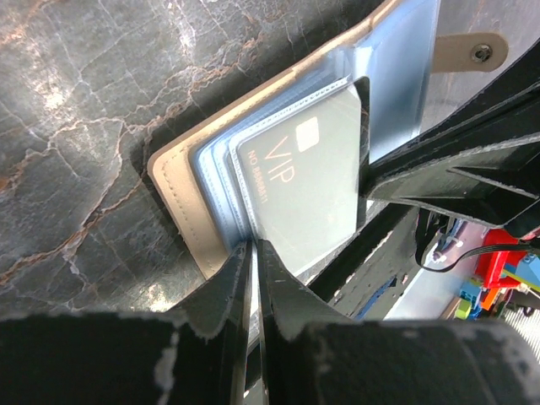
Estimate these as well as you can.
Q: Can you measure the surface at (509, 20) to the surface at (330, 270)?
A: Somewhere around 28.8 cm.
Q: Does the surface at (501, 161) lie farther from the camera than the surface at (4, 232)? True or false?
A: True
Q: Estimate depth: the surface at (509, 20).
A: I'd estimate 33.8 cm.
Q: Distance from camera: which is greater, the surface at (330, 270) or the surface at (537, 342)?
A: The surface at (537, 342) sits farther back.
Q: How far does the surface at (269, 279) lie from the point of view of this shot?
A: The camera is 10.0 cm from the surface at (269, 279).
